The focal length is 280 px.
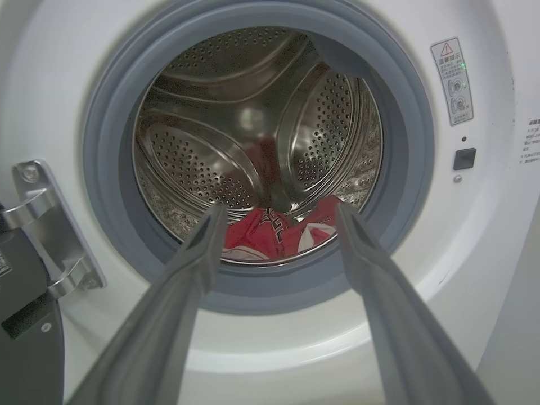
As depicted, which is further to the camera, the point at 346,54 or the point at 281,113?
the point at 281,113

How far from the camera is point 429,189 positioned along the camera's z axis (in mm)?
299

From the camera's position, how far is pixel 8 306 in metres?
0.219

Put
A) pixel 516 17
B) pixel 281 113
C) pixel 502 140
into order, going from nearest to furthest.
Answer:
pixel 516 17 < pixel 502 140 < pixel 281 113

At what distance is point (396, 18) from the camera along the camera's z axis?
8.52 inches

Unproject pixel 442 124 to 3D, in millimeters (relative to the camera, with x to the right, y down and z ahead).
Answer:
(171, -78, 263)

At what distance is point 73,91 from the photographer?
8.78 inches

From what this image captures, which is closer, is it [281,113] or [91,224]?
[91,224]

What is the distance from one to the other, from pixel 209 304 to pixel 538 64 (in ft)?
1.360

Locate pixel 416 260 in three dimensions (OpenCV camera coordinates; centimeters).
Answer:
(18.5, 7.4, 34.2)

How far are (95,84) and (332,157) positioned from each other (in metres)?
0.552

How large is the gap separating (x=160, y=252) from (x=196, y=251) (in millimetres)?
260

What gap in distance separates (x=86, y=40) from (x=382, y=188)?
325 millimetres

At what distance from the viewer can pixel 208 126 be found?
611mm

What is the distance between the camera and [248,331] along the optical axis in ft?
1.197

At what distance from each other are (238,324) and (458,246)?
0.289 metres

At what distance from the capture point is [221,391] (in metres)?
0.383

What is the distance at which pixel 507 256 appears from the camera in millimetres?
331

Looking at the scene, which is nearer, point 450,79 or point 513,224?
point 450,79

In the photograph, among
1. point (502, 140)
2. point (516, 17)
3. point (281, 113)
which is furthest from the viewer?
point (281, 113)

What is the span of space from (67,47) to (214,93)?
383 millimetres

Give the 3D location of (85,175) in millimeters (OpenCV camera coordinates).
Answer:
(-165, -24, 254)

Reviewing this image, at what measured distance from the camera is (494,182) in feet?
0.933
